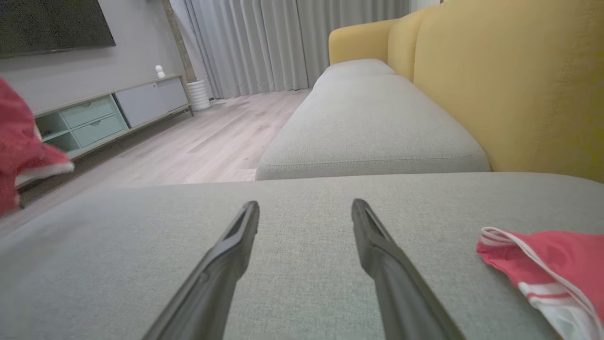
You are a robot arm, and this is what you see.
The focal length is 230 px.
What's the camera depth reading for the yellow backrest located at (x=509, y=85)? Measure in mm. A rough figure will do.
460 millimetres
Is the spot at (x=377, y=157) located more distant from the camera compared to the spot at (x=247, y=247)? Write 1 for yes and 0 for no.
1
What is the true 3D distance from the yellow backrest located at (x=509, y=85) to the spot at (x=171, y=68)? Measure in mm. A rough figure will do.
3476 millimetres
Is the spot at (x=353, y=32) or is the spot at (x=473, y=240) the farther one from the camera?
The spot at (x=353, y=32)
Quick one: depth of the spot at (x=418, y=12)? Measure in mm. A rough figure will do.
1400 millimetres
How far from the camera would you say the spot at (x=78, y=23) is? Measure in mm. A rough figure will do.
1854 millimetres
